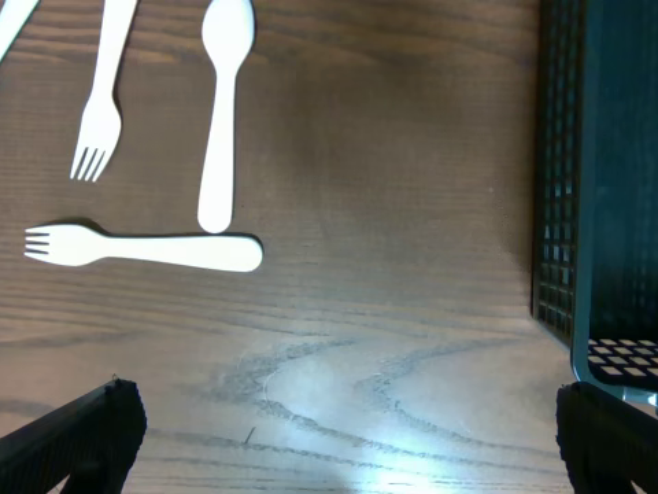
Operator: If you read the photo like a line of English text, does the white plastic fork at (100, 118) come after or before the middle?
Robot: before
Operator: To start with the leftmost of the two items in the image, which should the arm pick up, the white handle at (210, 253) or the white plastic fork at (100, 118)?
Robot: the white plastic fork
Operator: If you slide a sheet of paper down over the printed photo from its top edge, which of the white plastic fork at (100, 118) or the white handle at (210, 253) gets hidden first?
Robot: the white plastic fork
